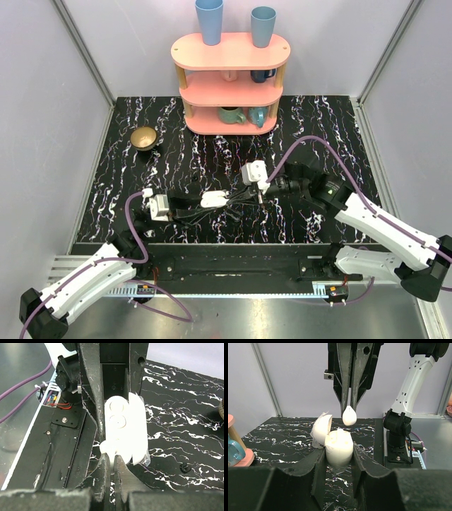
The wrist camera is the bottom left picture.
Which object lies further away from the lens, point (87, 410) or the earbud located at (109, 447)?
Point (87, 410), I'd say.
What's the distance to point (107, 436) from the camera position? I need it in centimetres.
The depth is 17.2 cm.
Range to point (218, 462)? I need it in centimetres.
51.3 cm or so.
Which lies at a shorter distance from the camera: point (161, 441) or point (137, 403)?
Looks like point (137, 403).
is point (171, 353) more distant from the lens than point (114, 429)
True or false?
True.
dist the earbud located at (109, 447) to point (137, 403)? I need it in centimetres.
It's about 4.8 cm.
